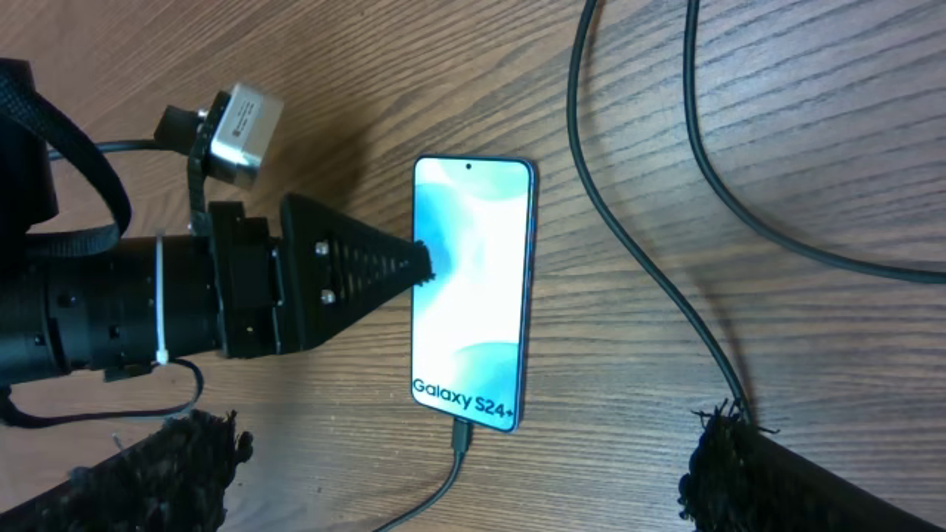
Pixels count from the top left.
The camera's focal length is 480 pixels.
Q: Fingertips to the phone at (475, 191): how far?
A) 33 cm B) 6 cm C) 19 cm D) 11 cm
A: C
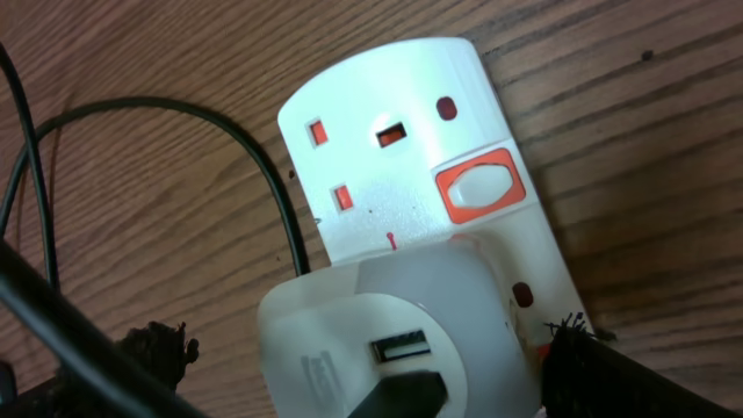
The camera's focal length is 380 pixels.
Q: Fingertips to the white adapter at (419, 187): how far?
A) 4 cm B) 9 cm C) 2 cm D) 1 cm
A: A
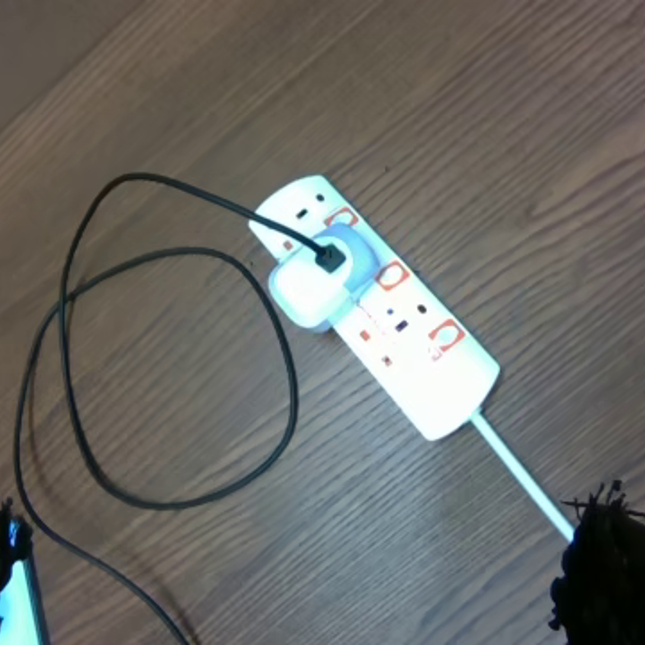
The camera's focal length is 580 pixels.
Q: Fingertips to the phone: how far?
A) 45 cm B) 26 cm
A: A
